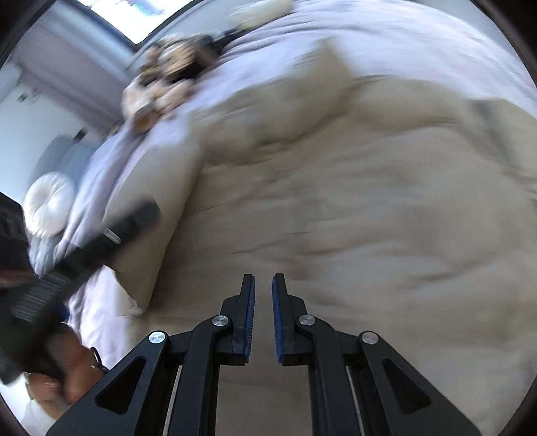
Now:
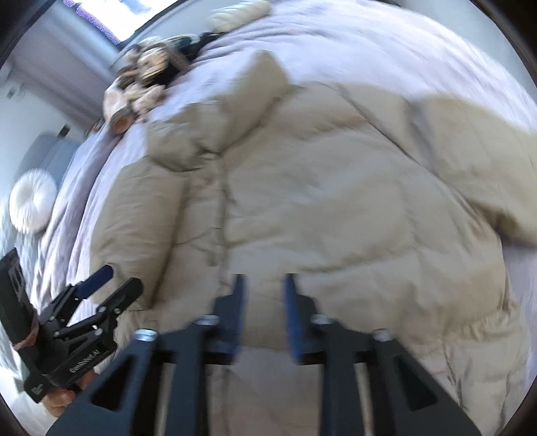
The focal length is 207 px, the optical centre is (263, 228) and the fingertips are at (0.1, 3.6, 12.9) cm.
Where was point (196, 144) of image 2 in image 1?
[254, 135]
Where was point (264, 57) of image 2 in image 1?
[327, 42]
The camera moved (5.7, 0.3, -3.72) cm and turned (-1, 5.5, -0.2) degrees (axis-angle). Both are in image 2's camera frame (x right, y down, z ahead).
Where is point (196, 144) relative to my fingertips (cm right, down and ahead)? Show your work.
In image 1: (254, 135)
Lens distortion: too large to triangulate
Estimated depth: about 23.9 cm
Right of the camera: about -8.5 cm
Down from the camera: about -10.7 cm
Offset = (right, down, depth) - fingertips = (-8.5, -10.7, 23.9) - (0.1, 3.6, 12.9) = (-8.6, -14.3, 11.0) cm
If I closed now, would that point be between the fingertips? no
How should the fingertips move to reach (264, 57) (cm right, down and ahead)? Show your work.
In image 1: (327, 42)
Lens distortion: too large to triangulate
Estimated depth: about 19.7 cm
Right of the camera: about 0.2 cm
Down from the camera: about -22.0 cm
Offset = (right, down, depth) - fingertips = (0.2, -22.0, 19.7) - (0.1, 3.6, 12.9) = (0.1, -25.6, 6.8) cm
If I closed now, would that point be between the fingertips? no
